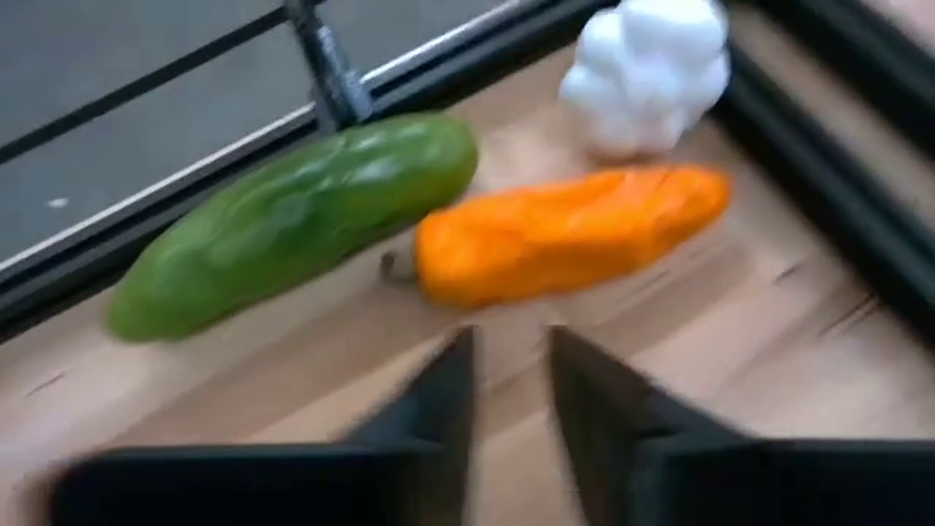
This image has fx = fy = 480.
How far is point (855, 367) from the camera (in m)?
0.166
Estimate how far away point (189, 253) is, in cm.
17.8
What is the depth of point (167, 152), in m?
1.380
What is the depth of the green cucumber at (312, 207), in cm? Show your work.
Physical size ≈ 16.3 cm
Endpoints: (108, 317), (466, 126)
Size in the image = √((466 - 108)² + (317 - 126)²) = 406 px
Distance = focal length × physical size / size in the image = 480 × 16.3 / 406 = 19.3 cm
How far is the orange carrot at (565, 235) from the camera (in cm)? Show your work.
Physical size ≈ 11.7 cm
Endpoints: (416, 264), (726, 204)
Size in the image = √((726 - 416)² + (264 - 204)²) = 316 px
Distance = focal length × physical size / size in the image = 480 × 11.7 / 316 = 17.8 cm
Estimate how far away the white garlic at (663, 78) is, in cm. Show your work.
Physical size ≈ 6.1 cm
Endpoints: (563, 78), (728, 78)
Size in the image = 728 - 563 = 165 px
Distance = focal length × physical size / size in the image = 480 × 6.1 / 165 = 17.7 cm
